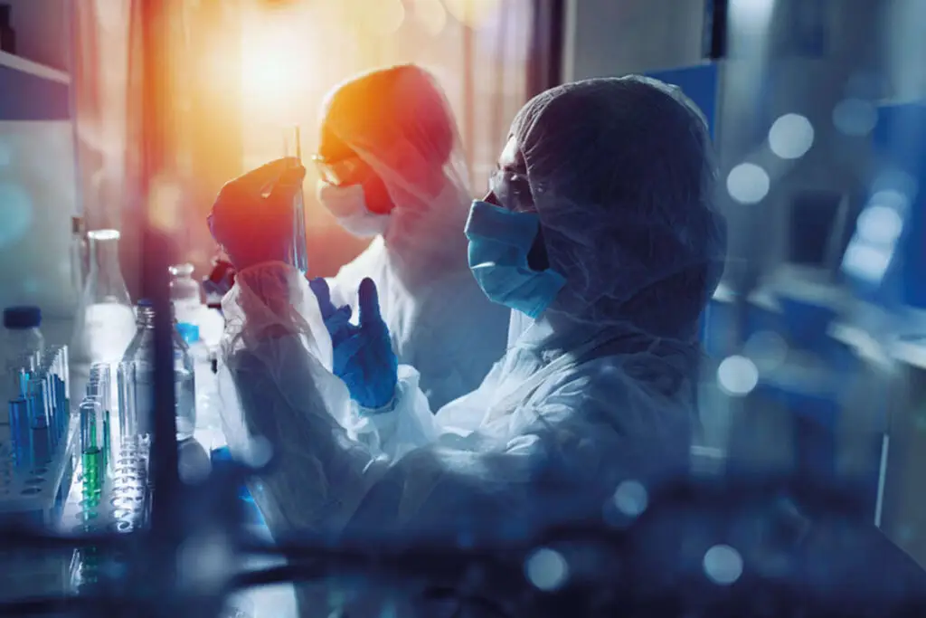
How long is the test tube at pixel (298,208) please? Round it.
0.2 m
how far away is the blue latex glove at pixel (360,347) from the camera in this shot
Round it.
1.3 m
